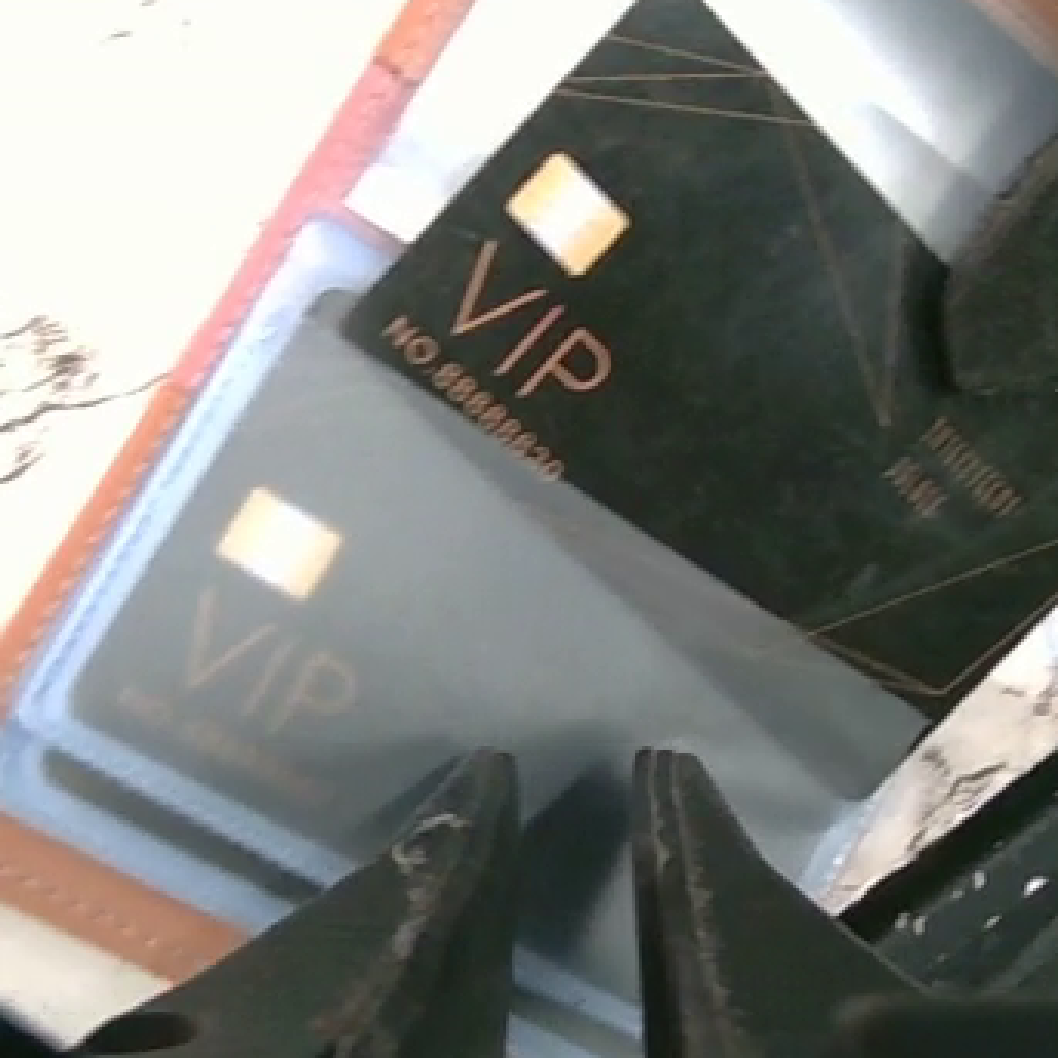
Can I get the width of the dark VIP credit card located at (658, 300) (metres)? 0.047 metres or so.
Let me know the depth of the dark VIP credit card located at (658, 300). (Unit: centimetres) Maybe 15.3 centimetres.
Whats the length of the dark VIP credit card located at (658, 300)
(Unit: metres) 0.087 metres.
